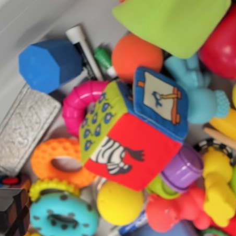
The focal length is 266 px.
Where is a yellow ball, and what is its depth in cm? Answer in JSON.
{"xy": [119, 202], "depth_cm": 33.3}
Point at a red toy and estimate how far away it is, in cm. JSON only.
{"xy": [168, 213], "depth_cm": 34.7}
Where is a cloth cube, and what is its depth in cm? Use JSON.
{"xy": [128, 139], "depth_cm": 25.1}
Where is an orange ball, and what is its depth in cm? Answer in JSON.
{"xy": [136, 55], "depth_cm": 29.1}
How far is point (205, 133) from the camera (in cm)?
37.5
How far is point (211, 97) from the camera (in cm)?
31.5
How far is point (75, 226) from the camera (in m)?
0.390
